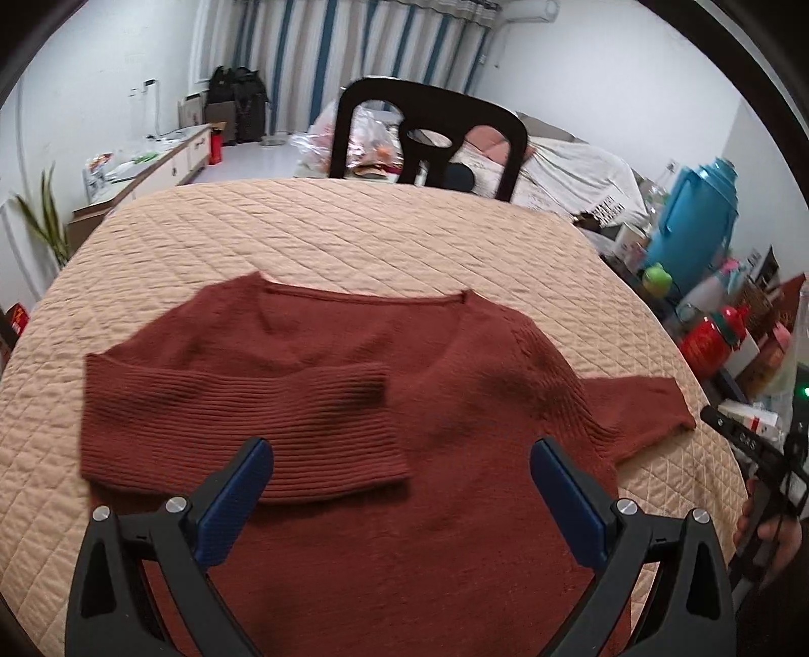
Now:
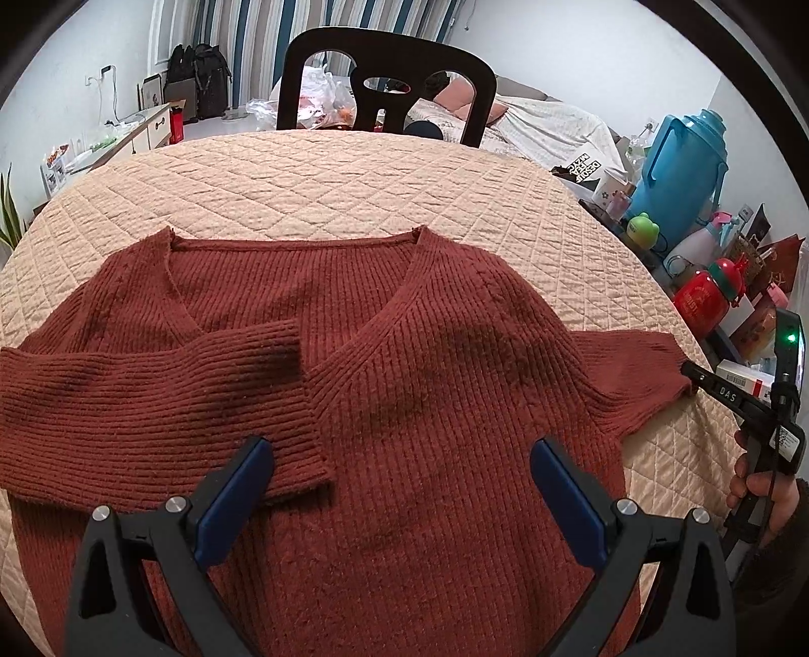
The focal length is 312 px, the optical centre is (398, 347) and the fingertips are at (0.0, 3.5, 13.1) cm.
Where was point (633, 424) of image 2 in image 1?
[628, 452]
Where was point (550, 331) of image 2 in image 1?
[564, 379]
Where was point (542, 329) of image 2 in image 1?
[558, 377]
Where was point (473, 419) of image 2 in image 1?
[505, 442]
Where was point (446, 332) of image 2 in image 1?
[487, 378]
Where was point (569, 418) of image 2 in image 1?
[575, 444]
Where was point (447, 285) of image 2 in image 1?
[489, 341]
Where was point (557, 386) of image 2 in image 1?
[568, 421]
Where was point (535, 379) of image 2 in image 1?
[551, 415]
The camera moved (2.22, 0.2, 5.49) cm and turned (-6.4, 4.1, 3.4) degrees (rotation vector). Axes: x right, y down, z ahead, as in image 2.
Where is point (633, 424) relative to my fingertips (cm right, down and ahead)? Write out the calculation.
In image 1: (628, 452)
Lens distortion: too large to triangulate
Depth by eye ≈ 15.1 cm
Right of the camera ≈ 14.8 cm
Down from the camera ≈ 4.8 cm
From the fingertips = (right, down, depth) - fingertips = (14.8, 4.8, 15.1) - (0.0, 3.5, 13.1) = (14.8, 1.3, 2.0) cm
Between the fingers? no
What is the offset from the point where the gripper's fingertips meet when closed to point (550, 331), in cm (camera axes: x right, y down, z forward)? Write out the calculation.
In image 1: (564, 379)
Lens distortion: too large to triangulate
Depth by eye ≈ 16.0 cm
Right of the camera ≈ 8.5 cm
Down from the camera ≈ -0.9 cm
From the fingertips = (right, down, depth) - fingertips = (8.5, -0.9, 16.0) - (0.0, 3.5, 13.1) = (8.5, -4.4, 2.9) cm
Between the fingers? no
